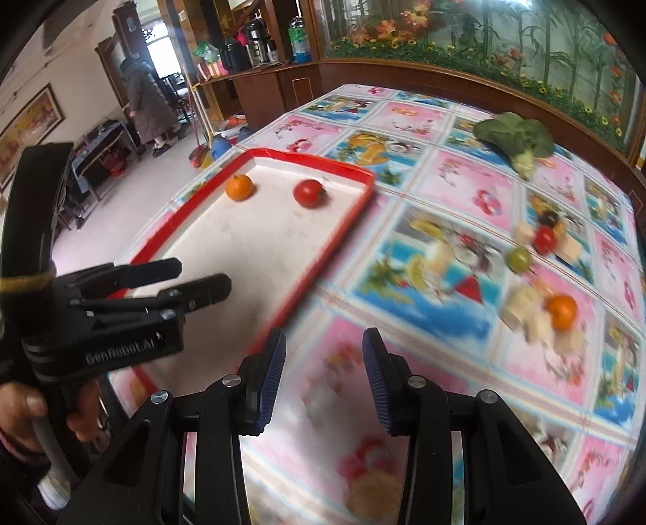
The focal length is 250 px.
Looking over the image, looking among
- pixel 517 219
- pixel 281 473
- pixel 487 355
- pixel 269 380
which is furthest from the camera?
pixel 517 219

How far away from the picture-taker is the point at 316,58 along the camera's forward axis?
3.355 ft

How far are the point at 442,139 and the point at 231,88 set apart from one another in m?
2.056

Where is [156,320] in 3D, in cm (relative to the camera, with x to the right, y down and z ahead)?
(-6.8, 2.1, 8.5)

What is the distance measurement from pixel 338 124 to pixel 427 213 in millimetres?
263

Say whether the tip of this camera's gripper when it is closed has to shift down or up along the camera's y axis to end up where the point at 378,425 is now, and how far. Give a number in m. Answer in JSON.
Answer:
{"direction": "down", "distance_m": 0.072}

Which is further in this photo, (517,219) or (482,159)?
(482,159)

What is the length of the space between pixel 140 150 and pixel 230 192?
4.017 meters

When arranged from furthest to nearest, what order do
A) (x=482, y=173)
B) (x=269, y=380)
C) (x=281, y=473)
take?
(x=482, y=173) → (x=281, y=473) → (x=269, y=380)

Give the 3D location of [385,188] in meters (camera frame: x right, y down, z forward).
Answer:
(0.076, -0.095, 0.275)

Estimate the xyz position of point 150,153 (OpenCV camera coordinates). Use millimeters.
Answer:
(-2431, -1662, 2650)

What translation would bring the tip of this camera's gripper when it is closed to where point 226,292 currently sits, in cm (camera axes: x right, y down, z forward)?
(-6.0, -2.2, 1.9)

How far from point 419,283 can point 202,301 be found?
17.0 centimetres

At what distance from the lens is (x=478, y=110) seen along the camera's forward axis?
36.0 cm

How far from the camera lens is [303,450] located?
141mm

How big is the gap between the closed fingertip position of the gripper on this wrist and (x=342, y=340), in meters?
0.061

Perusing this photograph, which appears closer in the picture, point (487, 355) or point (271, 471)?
point (271, 471)

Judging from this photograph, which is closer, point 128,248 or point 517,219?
point 517,219

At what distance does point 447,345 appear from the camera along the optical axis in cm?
16.9

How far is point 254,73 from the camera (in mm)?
1105

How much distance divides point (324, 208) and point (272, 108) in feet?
4.722

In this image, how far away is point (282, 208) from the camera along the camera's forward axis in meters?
0.276

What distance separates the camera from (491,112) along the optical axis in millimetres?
756

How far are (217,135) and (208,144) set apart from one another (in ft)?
1.526

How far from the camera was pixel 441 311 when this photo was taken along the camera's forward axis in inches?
7.28

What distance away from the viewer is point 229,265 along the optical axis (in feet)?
0.787

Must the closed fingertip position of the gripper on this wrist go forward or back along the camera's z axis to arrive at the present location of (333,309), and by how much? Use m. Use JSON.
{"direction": "forward", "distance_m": 0.072}
